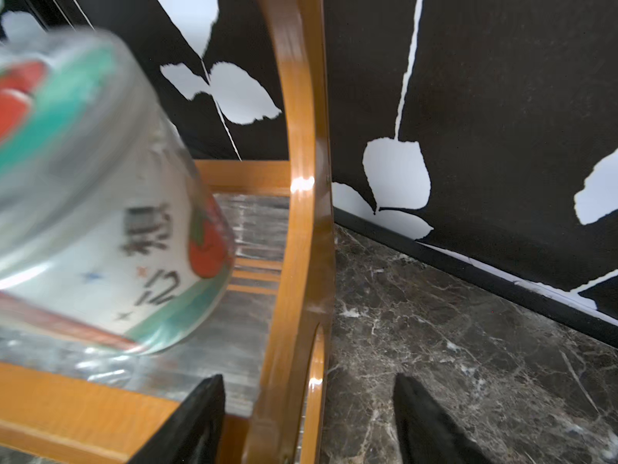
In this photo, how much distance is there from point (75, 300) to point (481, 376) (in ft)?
0.928

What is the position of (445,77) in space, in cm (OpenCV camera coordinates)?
(9.7, -10.1, 18.7)

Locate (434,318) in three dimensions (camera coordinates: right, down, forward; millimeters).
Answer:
(123, 79, 254)

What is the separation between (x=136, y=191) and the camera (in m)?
0.077

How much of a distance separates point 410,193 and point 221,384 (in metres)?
0.253

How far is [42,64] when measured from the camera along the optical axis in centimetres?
7.4

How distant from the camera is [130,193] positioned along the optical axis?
0.075 m

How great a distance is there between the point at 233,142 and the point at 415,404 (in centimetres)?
39.0

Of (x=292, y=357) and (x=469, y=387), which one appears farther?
(x=469, y=387)

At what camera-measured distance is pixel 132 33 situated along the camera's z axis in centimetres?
33.5

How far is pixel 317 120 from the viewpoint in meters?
0.088

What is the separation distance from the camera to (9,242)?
60mm

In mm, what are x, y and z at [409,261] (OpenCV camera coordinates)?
(111, 31, 289)

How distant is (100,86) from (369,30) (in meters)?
0.187

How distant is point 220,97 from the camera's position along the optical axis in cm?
33.4

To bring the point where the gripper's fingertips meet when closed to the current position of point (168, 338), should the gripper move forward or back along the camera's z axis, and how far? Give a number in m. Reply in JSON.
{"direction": "forward", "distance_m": 0.019}

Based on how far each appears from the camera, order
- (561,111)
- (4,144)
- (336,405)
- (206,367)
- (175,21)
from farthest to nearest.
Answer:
(175,21)
(336,405)
(561,111)
(206,367)
(4,144)

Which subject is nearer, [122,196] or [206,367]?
[122,196]

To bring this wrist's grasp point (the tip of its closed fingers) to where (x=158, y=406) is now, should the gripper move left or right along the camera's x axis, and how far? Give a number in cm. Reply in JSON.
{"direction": "left", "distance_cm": 5.9}

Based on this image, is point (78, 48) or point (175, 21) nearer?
point (78, 48)

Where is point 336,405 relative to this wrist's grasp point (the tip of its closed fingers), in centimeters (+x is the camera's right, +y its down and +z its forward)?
(2.5, 9.0, 13.2)

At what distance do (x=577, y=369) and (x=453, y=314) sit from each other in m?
0.098

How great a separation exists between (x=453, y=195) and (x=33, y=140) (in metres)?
0.282

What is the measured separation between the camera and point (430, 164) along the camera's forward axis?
0.243 meters

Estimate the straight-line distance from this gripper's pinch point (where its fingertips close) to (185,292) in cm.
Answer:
5.9

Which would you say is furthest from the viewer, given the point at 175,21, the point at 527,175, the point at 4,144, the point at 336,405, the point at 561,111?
the point at 175,21

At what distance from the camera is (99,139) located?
0.215 ft
